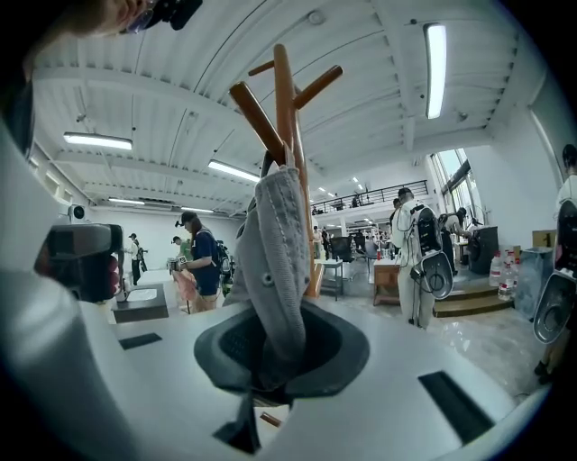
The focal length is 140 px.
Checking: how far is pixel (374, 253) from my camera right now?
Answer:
approx. 2.873 m
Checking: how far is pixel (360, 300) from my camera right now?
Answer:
approx. 2.159 m
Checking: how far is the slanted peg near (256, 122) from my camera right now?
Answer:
approx. 0.100 m
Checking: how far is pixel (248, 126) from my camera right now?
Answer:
approx. 1.573 m
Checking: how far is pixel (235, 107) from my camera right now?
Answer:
approx. 1.314 m
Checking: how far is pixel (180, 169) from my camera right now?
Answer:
approx. 2.394 m
